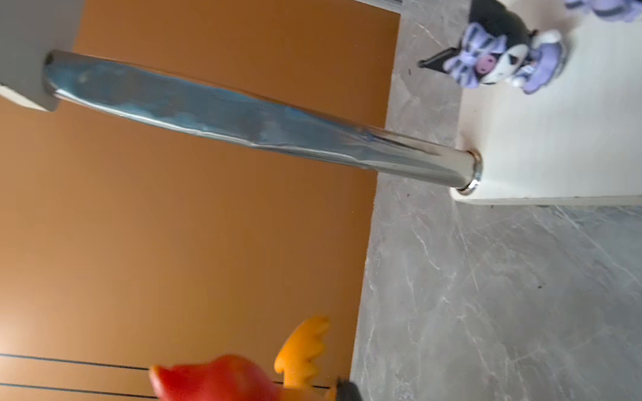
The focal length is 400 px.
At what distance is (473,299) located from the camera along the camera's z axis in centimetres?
36.4

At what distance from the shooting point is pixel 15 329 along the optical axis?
21.44 inches

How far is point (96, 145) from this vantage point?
57.3 centimetres

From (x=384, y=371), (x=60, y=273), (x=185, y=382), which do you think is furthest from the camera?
(x=60, y=273)

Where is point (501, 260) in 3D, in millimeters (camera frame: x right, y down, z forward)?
(146, 44, 336)

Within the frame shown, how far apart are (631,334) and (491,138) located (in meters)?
0.13

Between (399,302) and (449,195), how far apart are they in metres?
0.14

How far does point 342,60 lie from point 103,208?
430 mm

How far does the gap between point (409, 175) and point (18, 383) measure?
59.1 cm

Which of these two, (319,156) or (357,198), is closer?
(319,156)

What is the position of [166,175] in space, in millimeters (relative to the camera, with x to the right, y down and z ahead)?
(-232, -37, 596)

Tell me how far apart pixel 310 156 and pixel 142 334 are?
45.8cm

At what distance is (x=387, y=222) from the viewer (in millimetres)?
564

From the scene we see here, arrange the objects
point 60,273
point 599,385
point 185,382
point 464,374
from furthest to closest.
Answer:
point 60,273 → point 464,374 → point 599,385 → point 185,382

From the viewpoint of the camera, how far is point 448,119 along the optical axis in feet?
1.48

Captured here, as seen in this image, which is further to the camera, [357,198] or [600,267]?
[357,198]

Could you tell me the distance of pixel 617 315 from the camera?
237mm

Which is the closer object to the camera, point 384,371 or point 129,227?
point 384,371

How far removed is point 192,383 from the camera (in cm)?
7.9

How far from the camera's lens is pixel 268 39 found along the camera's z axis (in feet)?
2.10

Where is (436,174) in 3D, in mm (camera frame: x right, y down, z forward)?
(77, -18, 272)

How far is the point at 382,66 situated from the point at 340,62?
0.07 metres

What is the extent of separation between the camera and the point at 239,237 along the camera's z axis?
2.030 feet
